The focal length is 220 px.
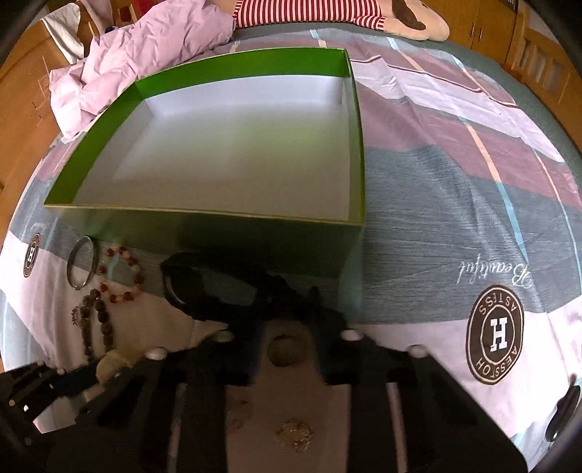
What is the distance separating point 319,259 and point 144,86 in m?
0.316

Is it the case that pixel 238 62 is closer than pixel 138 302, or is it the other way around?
pixel 138 302

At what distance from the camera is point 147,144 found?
231 millimetres

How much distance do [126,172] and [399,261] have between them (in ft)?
0.975

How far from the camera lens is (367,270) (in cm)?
14.3

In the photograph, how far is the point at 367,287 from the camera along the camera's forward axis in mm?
138

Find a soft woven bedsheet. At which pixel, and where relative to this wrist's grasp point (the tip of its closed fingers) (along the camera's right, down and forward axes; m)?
[454, 203], offset (0.145, -0.066, 0.026)

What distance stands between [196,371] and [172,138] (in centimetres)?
25.9

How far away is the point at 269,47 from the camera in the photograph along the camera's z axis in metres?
0.362

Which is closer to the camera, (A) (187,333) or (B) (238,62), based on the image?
(A) (187,333)

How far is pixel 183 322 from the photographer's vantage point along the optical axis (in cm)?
13.8

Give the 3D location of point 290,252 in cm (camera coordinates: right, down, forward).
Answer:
(0.1, 0.8, 11.1)

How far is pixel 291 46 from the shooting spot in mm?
356

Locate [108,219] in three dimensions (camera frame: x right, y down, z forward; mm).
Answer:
(-118, -11, 112)

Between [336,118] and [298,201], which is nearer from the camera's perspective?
[298,201]

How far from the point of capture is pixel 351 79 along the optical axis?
0.126 m

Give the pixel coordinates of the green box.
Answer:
(204, 218)

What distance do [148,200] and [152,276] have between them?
0.262 feet

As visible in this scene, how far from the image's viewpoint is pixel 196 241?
0.117 m
